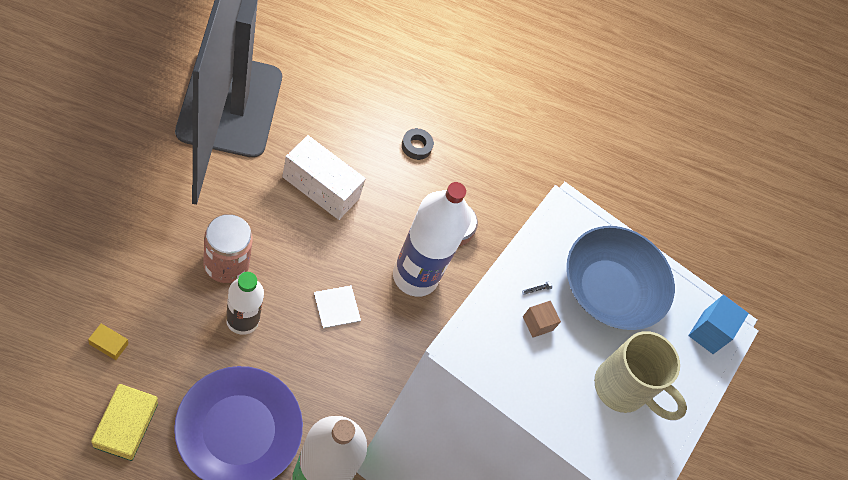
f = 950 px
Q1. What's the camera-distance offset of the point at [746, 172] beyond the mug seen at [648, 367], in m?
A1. around 0.92 m

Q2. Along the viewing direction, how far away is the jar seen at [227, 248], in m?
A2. around 1.57 m

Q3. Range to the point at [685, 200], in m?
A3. around 1.97 m

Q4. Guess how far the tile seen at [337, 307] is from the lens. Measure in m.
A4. around 1.69 m

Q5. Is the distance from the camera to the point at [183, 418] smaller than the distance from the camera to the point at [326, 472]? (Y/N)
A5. N

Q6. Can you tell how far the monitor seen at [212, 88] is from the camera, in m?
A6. around 1.47 m

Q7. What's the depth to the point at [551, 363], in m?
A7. around 1.13 m

